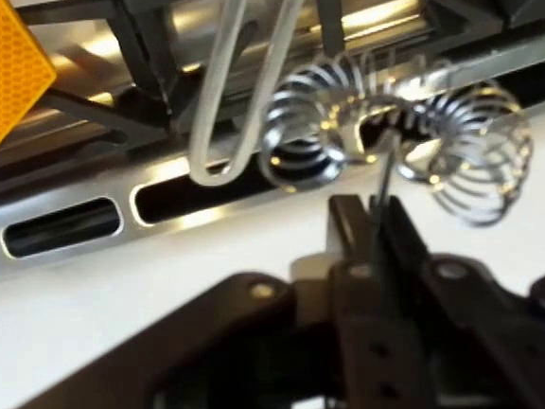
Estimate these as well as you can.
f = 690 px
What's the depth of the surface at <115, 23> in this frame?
Roughly 36.2 cm.
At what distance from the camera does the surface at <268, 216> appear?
Roughly 48.5 cm.
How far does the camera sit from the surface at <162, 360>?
Roughly 10.1 cm.
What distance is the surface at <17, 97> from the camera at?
Roughly 36.4 cm.
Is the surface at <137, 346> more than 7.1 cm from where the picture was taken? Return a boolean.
True
